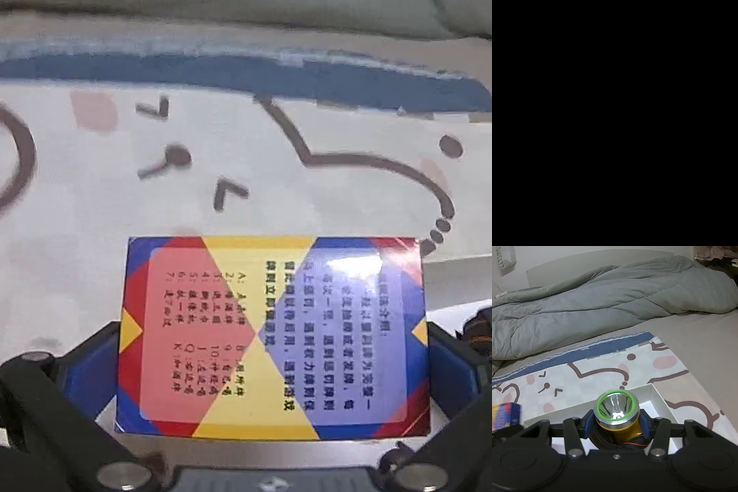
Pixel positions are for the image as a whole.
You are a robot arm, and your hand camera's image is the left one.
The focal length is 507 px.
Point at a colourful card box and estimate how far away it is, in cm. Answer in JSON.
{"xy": [273, 337], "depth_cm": 13.0}
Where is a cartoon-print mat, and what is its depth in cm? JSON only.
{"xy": [2, 206], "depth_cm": 27.6}
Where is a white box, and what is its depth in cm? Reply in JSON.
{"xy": [484, 270], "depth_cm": 30.0}
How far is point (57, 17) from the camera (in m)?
0.457
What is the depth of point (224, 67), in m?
0.417
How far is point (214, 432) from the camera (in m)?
0.120
